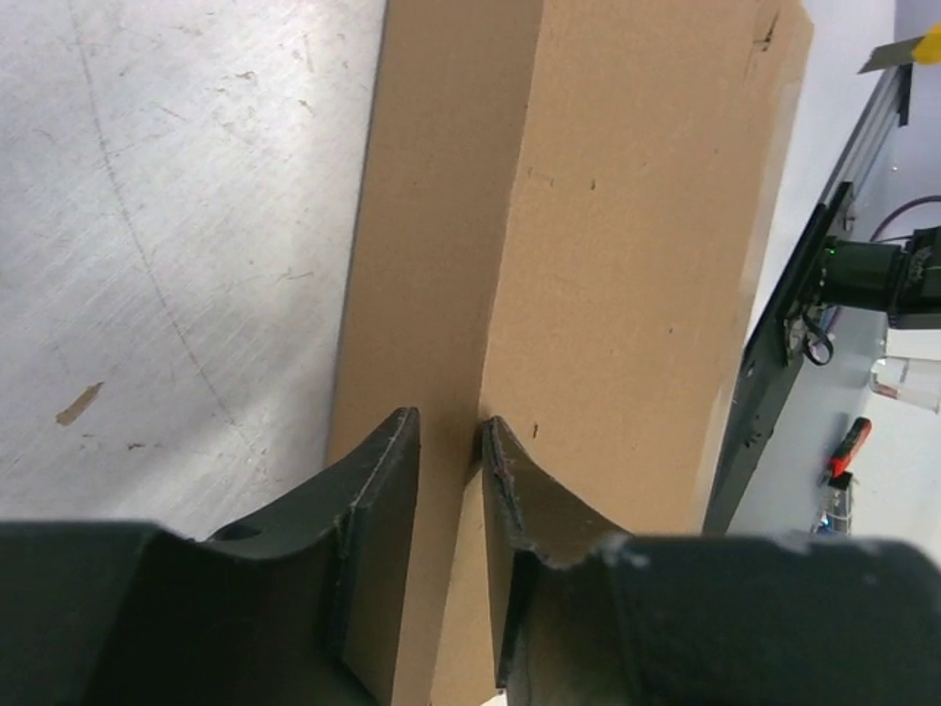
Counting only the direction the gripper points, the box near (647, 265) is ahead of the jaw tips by 68 millimetres.
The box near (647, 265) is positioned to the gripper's right.
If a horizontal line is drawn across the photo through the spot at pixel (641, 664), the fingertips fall above it.
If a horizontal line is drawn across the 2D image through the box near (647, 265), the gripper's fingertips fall below it.
